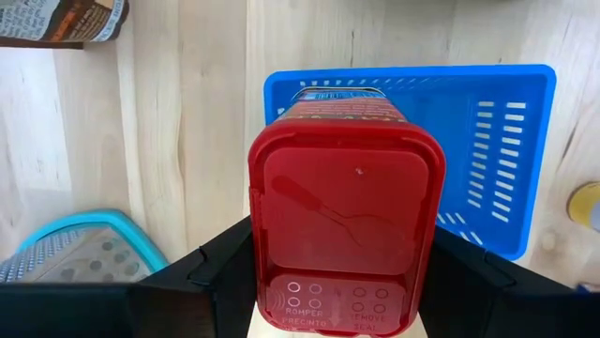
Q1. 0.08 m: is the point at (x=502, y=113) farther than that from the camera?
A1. Yes.

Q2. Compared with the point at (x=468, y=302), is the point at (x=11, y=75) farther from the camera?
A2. Yes.

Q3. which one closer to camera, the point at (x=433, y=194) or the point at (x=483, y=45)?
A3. The point at (x=433, y=194).

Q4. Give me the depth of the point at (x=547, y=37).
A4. 0.203 m.

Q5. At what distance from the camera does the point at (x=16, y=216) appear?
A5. 0.253 m.

